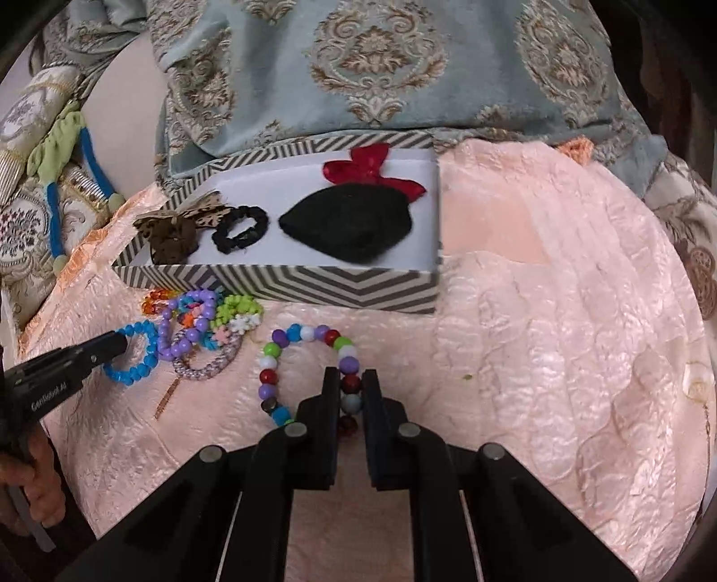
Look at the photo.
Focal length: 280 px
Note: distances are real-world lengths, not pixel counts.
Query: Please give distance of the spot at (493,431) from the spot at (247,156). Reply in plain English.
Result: From the spot at (493,431) to the spot at (247,156) it is 41.3 centimetres.
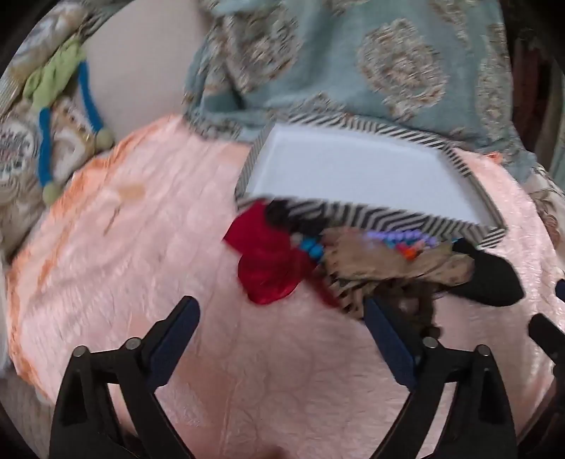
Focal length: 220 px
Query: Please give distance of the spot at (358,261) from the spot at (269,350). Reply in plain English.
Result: From the spot at (358,261) to the spot at (269,350) it is 8.2 centimetres.
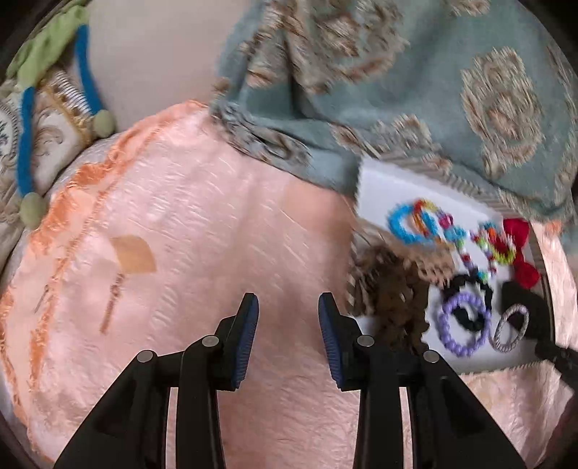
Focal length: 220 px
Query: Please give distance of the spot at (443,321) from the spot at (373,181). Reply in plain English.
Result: From the spot at (443,321) to the spot at (373,181) it is 17.0 centimetres.
